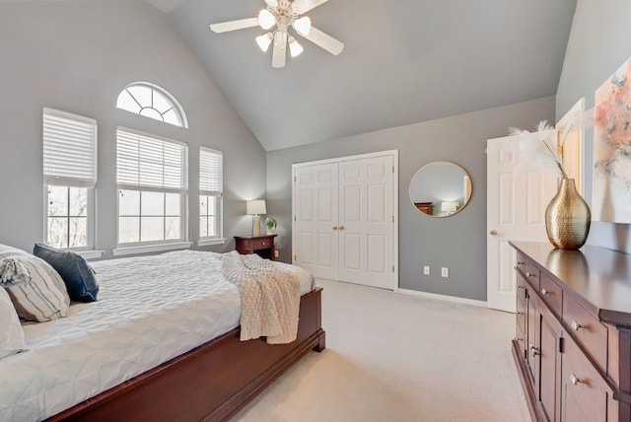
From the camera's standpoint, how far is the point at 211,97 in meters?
4.43

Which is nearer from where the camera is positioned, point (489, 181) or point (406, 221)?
point (489, 181)

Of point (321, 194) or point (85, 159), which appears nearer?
point (85, 159)

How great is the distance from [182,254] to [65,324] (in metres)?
1.65

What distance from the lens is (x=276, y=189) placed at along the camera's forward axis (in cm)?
538

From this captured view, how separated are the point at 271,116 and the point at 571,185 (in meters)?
4.08

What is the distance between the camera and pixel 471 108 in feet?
11.1

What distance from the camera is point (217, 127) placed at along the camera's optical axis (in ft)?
14.9

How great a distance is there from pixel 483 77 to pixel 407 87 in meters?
0.82

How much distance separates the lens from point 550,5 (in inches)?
94.3

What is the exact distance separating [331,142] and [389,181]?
127 cm

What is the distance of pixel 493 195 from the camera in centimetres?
320

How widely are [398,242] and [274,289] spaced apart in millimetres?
2637

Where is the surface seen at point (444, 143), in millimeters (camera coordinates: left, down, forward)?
(-1699, -892, 3617)

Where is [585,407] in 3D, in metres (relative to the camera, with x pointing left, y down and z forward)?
(-0.83, 0.61, 0.84)

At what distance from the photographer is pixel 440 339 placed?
8.11 feet

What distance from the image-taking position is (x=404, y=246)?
394 centimetres

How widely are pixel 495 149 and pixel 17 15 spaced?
5111 millimetres

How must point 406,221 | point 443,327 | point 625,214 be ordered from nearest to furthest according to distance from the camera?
point 625,214 < point 443,327 < point 406,221

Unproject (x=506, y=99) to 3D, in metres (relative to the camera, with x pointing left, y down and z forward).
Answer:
(-2.22, -1.30, 3.18)

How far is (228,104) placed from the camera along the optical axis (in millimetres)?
4707

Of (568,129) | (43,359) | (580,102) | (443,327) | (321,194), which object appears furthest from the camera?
(321,194)
